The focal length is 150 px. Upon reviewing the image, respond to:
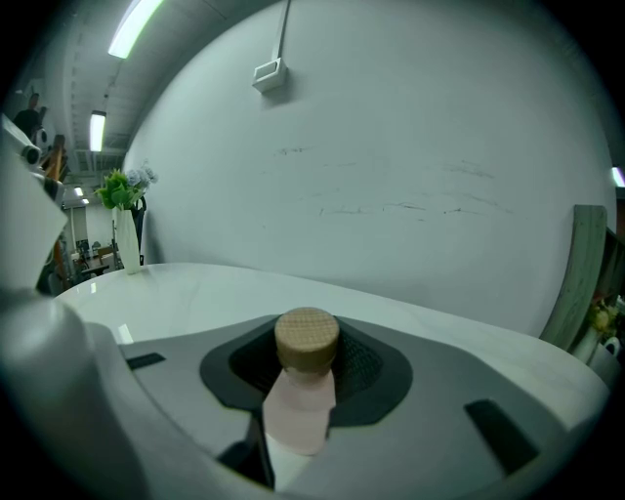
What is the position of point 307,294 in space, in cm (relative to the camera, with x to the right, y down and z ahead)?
(-1.1, 10.2, 30.4)

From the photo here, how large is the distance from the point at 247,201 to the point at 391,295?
0.444m

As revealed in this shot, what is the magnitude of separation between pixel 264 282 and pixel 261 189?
24.2 cm

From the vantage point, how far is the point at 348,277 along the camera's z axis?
1.091 feet

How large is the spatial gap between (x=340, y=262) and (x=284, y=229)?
15.8 cm

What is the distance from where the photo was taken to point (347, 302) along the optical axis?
0.276 meters

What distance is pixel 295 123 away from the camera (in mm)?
303

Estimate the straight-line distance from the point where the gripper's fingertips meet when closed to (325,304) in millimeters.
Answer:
180

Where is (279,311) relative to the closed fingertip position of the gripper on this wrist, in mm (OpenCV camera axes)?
(-54, 67, 151)

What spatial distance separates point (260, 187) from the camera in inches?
14.47

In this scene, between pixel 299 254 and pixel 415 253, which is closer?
pixel 415 253

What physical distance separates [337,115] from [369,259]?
336 millimetres

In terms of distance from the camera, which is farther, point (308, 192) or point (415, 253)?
point (308, 192)

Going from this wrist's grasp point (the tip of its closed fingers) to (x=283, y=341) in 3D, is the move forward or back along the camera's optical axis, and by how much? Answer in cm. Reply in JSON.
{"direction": "back", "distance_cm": 2.6}

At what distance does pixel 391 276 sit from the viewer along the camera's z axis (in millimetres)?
299

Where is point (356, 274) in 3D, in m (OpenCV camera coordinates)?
(0.101, 0.065, 0.324)

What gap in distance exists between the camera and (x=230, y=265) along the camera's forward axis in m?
0.462

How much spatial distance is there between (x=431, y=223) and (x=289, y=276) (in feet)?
1.144

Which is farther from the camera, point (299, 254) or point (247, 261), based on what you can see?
point (247, 261)

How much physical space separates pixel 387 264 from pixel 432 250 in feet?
0.332

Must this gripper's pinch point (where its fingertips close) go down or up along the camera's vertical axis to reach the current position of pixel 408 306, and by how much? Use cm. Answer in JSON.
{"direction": "down", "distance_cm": 6.0}

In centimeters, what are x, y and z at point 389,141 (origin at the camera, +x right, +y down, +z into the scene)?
(15.9, -21.9, 24.8)

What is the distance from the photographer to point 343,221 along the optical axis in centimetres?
31.4

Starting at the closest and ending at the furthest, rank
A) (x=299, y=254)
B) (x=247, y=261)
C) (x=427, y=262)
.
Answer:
(x=427, y=262) < (x=299, y=254) < (x=247, y=261)

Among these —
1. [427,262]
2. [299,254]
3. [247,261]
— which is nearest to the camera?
[427,262]

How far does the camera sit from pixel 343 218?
312 mm

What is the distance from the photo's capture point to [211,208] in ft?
1.473
